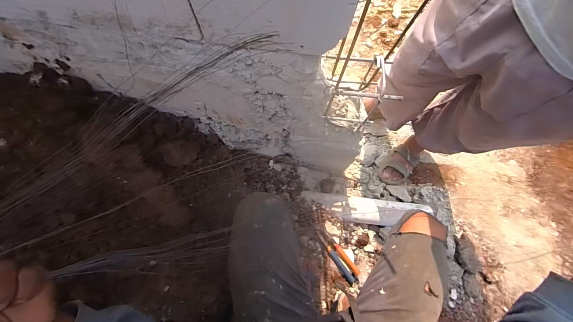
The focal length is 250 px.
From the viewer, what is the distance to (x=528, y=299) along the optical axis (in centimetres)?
35.9

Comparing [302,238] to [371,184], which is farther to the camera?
[371,184]

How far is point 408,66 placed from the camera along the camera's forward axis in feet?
2.114

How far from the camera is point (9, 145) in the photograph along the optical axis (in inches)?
20.69

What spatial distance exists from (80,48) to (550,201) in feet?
5.121

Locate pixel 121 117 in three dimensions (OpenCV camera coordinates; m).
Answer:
(-0.391, -0.104, 0.602)

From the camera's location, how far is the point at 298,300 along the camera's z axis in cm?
49.3

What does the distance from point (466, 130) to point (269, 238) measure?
0.578m

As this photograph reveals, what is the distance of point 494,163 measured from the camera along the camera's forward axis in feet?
3.478

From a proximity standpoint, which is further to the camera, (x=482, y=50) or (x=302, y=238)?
(x=302, y=238)

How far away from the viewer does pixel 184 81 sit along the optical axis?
543 mm

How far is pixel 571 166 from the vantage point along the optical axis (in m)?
1.035

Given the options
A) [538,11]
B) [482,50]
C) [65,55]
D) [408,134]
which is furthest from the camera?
[408,134]

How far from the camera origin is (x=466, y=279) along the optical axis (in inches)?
34.57

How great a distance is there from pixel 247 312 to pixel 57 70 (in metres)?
0.627

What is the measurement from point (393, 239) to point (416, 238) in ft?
0.181

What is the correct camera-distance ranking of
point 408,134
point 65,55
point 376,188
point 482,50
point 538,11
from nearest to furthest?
point 538,11, point 482,50, point 65,55, point 376,188, point 408,134

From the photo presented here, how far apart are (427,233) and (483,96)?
0.313 metres

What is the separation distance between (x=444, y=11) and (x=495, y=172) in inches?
32.92

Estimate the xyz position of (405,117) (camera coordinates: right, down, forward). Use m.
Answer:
(0.439, -0.160, 0.935)

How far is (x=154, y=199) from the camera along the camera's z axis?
0.560m

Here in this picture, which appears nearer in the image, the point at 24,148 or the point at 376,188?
the point at 24,148

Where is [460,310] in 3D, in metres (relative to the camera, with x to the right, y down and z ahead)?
(0.569, 0.487, 0.827)
